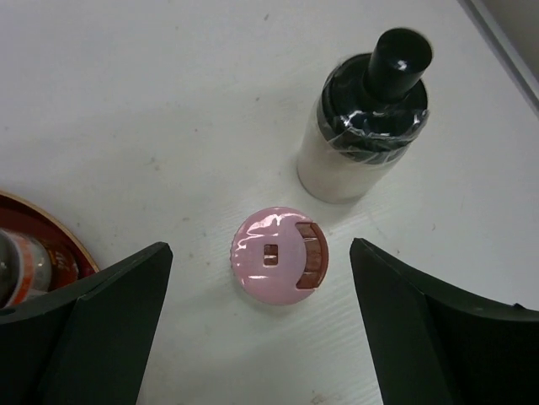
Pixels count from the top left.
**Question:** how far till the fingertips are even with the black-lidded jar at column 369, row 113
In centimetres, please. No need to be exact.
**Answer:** 6 centimetres.

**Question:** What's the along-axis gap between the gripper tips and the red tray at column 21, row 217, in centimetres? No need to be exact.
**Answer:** 8 centimetres.

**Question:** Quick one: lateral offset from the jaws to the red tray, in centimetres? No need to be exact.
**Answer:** 19 centimetres left.

